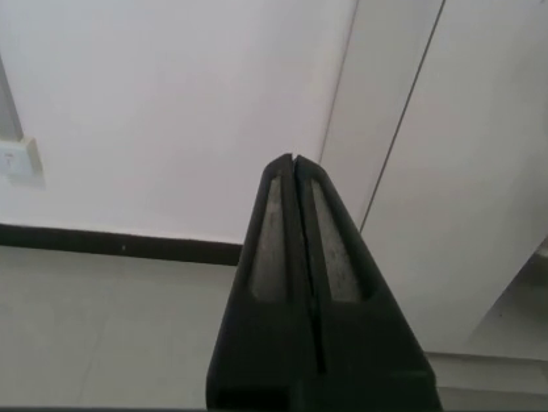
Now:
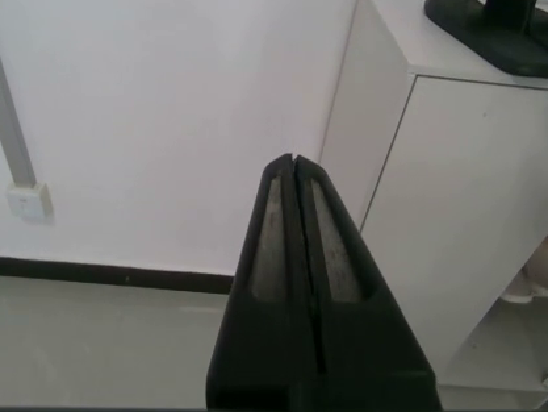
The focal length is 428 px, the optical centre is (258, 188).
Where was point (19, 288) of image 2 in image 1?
[6, 258]
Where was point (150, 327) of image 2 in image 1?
[148, 298]
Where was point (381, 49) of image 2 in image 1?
out of view
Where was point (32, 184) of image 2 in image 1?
[18, 138]
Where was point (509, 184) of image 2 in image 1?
out of view
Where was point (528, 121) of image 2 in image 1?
out of view
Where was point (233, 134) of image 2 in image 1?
[238, 77]
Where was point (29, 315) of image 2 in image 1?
[17, 285]
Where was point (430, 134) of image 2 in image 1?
[475, 23]
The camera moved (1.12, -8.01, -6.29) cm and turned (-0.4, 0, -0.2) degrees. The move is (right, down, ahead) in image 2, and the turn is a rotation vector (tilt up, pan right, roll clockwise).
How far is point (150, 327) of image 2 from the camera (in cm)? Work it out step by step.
Match in image 1: (148, 298)
Lens distortion: small
Corrected for the turn = (148, 298) rotated by (0.4, 0, 0.2) degrees = (148, 294)
Parallax in y = 294 − 327 = -33 px
Pixels from centre = 294 − 188 = 106 px
Depth = (focal length × move down − pixels from centre × move ahead) ÷ parallax = (428 × (-8.01) − 106 × (-6.29)) ÷ (-33) = (-3428.28 − (-666.74)) ÷ (-33) = -2761.54 ÷ (-33) = 83.7 cm
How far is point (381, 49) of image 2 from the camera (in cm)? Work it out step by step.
Match in image 1: out of view, so can't triangulate
Depth by eye ≈ 43.2 cm
